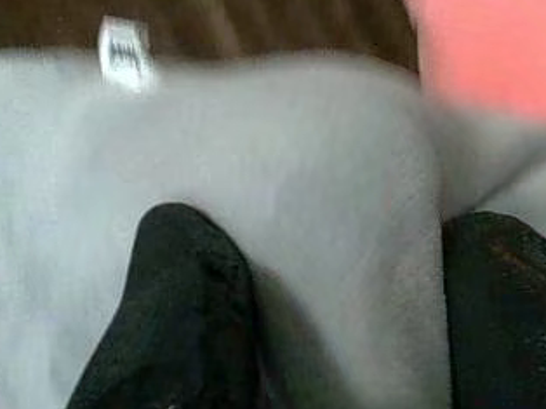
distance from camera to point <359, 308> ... 7.5 centimeters
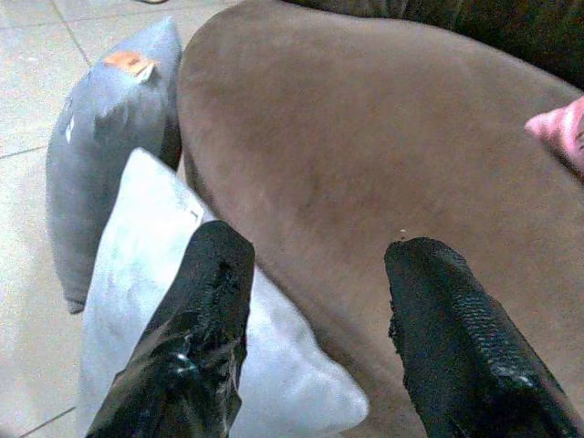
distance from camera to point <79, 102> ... 41.9 centimeters
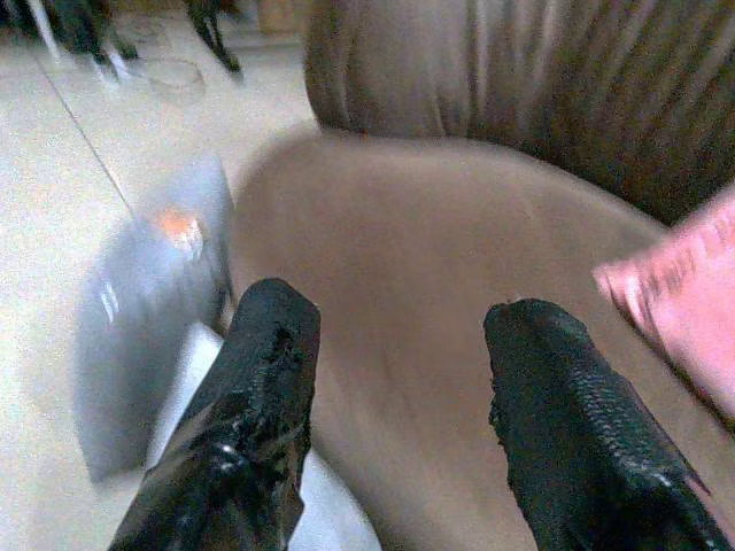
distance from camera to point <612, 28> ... 59.2 centimeters
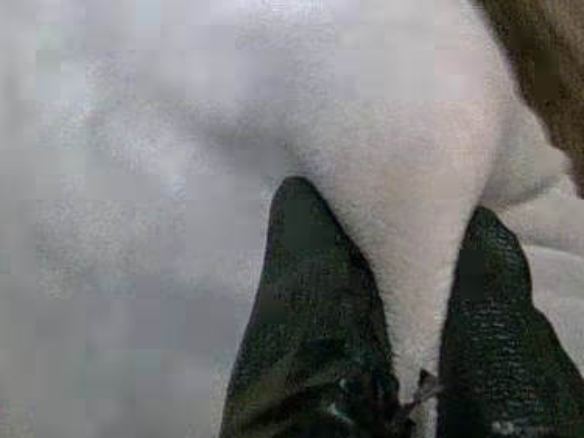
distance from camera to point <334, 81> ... 7.9 centimeters
